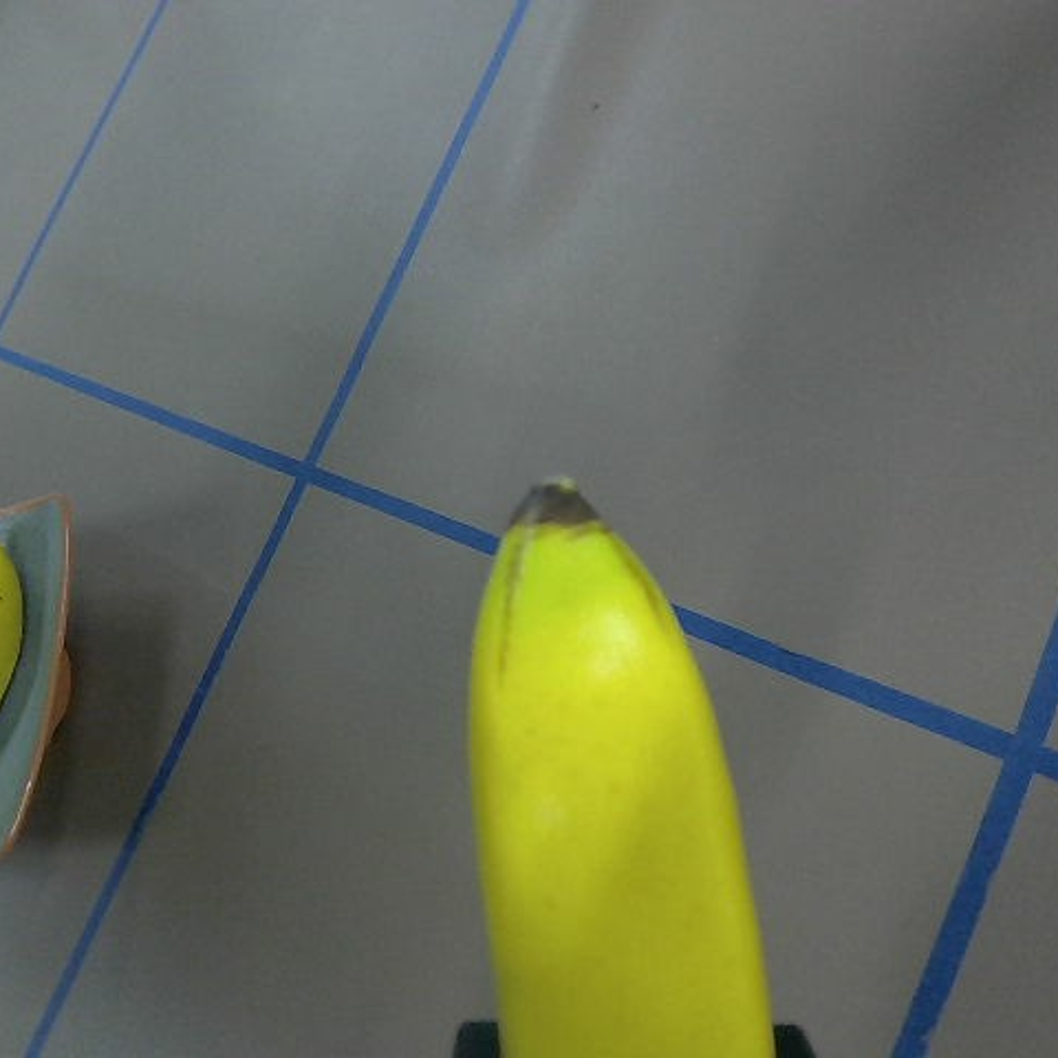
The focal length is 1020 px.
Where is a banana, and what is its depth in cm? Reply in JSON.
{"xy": [613, 860], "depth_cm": 12.5}
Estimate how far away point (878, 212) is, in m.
0.460
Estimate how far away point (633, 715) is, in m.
0.130
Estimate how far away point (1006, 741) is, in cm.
36.9
